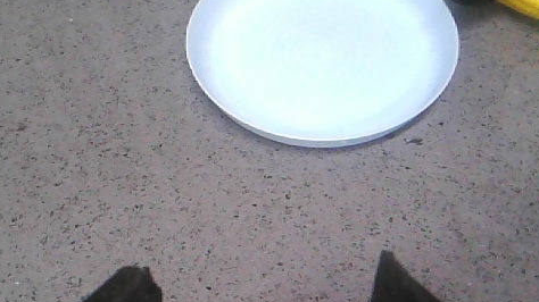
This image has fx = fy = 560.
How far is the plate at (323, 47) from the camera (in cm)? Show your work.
Physical size ≈ 18.0 cm
Edges: (187, 47), (457, 47)
Size in the image = 457 - 187 = 270 px
Depth = focal length * physical size / size in the image = 560 * 18.0 / 270 = 37.3 cm
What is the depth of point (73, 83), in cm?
39.0
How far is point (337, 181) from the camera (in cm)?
33.9
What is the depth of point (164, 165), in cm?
34.9
